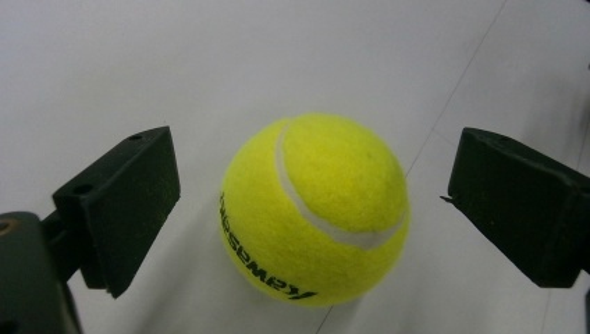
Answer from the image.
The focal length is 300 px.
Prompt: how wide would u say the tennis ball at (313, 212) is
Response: 58 mm.

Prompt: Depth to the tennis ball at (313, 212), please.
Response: 79 mm.

